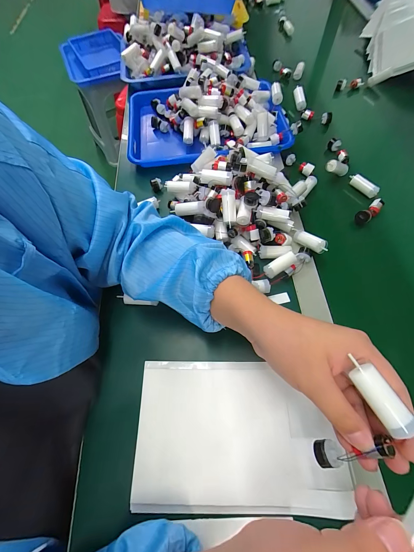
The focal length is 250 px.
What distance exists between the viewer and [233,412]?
0.303 m

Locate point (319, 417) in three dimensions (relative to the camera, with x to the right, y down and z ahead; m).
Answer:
(0.129, 0.162, 0.282)

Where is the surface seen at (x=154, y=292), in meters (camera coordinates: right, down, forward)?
(-0.060, 0.019, 0.283)

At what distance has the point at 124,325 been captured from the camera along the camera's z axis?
36.0 cm

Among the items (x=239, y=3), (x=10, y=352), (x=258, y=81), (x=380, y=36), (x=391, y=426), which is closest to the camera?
(x=391, y=426)

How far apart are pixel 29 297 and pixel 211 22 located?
856mm

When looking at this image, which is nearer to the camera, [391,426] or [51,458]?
[391,426]

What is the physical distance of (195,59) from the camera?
2.068ft

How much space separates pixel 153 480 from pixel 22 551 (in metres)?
0.116

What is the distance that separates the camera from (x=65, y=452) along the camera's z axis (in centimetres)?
26.3

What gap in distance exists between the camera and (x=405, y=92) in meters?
0.637

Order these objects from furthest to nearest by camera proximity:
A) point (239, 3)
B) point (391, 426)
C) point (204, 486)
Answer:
point (239, 3) → point (204, 486) → point (391, 426)

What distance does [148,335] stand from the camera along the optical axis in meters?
0.363

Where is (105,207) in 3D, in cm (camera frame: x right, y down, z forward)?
(-11.0, -7.5, 26.8)

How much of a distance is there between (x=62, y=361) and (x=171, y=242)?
0.545 feet

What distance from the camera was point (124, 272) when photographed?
11.85 inches

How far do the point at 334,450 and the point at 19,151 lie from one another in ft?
1.159

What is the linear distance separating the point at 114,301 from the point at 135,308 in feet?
0.106

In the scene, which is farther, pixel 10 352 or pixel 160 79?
pixel 160 79

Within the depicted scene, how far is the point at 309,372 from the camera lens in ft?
0.658

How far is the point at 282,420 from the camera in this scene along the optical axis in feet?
0.962

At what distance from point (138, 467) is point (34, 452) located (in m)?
0.116

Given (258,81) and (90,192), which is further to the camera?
(258,81)
